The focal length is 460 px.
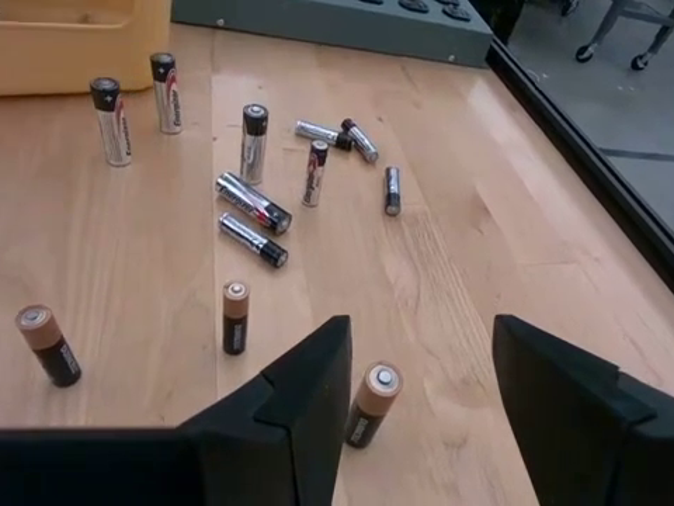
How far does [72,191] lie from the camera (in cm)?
26.2

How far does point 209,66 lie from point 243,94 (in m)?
0.048

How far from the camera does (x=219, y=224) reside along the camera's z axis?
0.260m

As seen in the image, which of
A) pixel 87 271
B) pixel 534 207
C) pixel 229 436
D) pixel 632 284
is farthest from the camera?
pixel 534 207

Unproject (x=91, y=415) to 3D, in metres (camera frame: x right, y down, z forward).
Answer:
(-0.094, 0.062, 0.184)

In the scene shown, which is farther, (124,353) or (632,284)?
(632,284)

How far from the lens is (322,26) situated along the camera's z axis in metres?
0.439

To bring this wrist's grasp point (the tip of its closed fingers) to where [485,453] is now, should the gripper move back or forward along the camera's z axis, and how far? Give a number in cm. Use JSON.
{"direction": "forward", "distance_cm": 8.9}

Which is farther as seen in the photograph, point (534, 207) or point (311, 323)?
point (534, 207)

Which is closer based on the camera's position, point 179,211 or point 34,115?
point 179,211

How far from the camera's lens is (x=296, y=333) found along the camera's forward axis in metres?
0.224

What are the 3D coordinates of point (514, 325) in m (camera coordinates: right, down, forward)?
(0.038, 0.015, 0.094)

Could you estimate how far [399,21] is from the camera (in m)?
0.446

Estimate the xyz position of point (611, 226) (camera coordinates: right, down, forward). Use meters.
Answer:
(0.214, -0.020, 0.337)

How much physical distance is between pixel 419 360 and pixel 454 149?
20.8 centimetres

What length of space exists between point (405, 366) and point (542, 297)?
0.109m

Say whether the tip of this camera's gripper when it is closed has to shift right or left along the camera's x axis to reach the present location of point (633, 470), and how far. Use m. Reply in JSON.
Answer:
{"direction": "right", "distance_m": 0.016}

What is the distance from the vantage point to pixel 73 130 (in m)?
0.299

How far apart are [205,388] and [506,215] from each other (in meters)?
0.231

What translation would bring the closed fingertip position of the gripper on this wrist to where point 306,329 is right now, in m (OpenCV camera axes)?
(-0.035, 0.019, 0.119)

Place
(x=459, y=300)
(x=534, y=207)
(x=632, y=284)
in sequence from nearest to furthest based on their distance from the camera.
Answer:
(x=459, y=300)
(x=632, y=284)
(x=534, y=207)

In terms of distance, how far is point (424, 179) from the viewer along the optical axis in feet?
1.093

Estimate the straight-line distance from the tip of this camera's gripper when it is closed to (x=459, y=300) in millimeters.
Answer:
158

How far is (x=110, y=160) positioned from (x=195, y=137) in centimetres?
5.8

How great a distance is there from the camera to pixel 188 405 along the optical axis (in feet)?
0.629

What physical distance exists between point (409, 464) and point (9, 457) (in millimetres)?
176

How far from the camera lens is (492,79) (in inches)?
19.14
